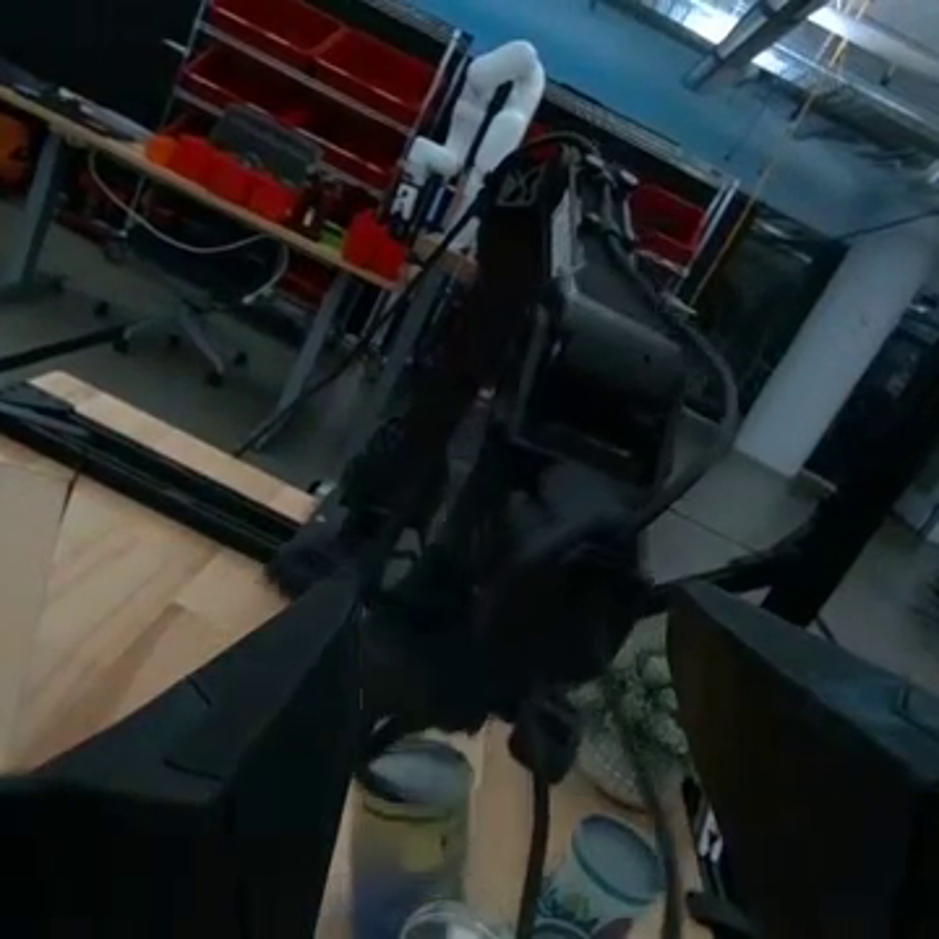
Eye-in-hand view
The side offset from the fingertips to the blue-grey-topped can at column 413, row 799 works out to 3.1 cm to the left.
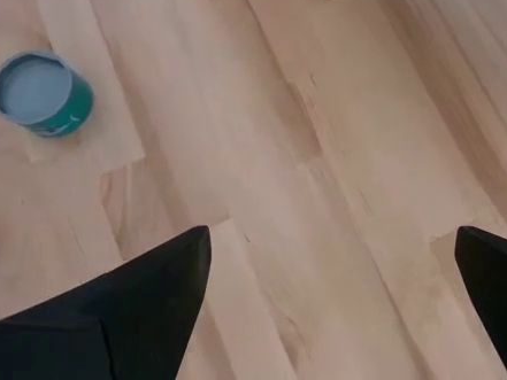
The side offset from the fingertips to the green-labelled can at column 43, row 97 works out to 22.2 cm to the left.
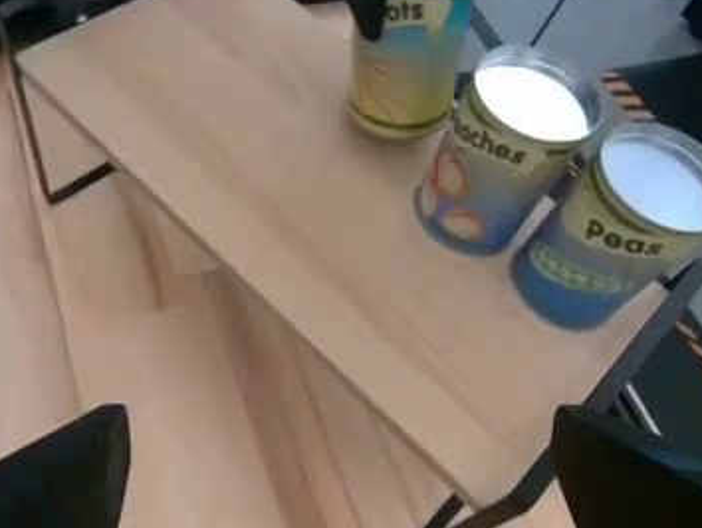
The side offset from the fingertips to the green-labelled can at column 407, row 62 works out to 5.8 cm to the right.
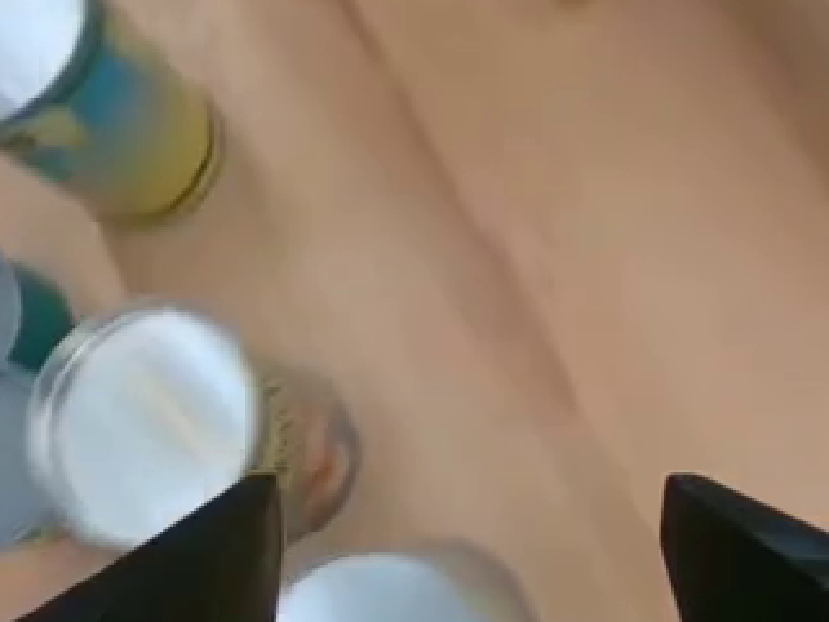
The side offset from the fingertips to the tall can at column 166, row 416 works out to 7.3 cm to the left.
